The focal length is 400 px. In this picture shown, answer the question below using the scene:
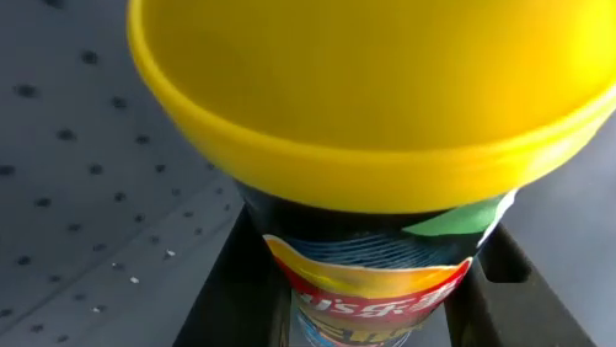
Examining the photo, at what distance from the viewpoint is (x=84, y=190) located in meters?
0.224

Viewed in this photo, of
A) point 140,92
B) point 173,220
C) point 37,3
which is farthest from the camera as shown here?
point 173,220

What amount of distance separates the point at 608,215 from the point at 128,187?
0.318m

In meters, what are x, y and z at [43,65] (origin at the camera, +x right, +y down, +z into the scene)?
(-0.114, -0.047, 0.180)

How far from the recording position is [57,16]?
174 mm

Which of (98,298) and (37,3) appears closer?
(37,3)

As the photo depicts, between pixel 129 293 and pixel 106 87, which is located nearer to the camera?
pixel 106 87

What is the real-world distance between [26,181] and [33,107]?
3.9 centimetres

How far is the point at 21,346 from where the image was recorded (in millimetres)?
248

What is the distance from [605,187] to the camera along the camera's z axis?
28.2cm

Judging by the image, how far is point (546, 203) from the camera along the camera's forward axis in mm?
279

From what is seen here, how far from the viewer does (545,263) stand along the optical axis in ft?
0.830

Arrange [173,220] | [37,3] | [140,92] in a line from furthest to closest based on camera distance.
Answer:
[173,220]
[140,92]
[37,3]

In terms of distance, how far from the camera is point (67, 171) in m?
0.212

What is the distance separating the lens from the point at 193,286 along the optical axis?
10.84 inches

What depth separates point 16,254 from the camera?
0.712 ft

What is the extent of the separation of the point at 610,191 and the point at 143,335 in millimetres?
338

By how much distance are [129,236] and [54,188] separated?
6.1cm

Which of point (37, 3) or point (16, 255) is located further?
point (16, 255)

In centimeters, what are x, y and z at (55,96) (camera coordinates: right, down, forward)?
(-11.5, -3.5, 19.0)

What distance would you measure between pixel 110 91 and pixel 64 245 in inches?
3.73

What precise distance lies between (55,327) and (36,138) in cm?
13.3

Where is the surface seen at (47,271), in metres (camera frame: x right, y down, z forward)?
(-0.147, 0.055, 0.234)
